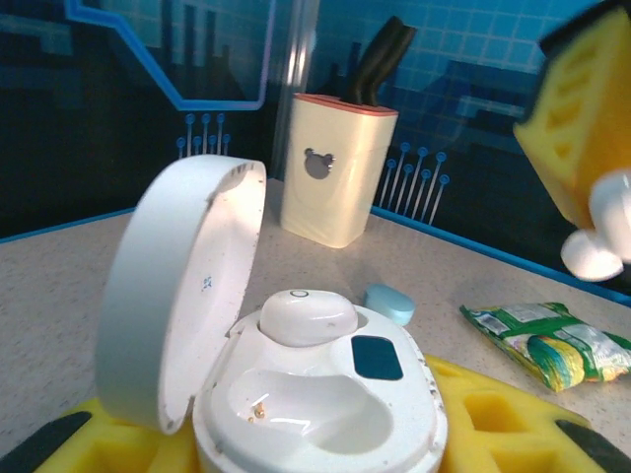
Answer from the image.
quick q: the open charging case located at column 315, row 414 under 5 inches from the cam?
Yes.
How do the spot at column 115, row 234 and the spot at column 250, row 232 compare, which is closer to the camera?
The spot at column 250, row 232.
How far is the knife block located at column 335, row 168 from me, looking through this camera?
Approx. 20.8 inches.
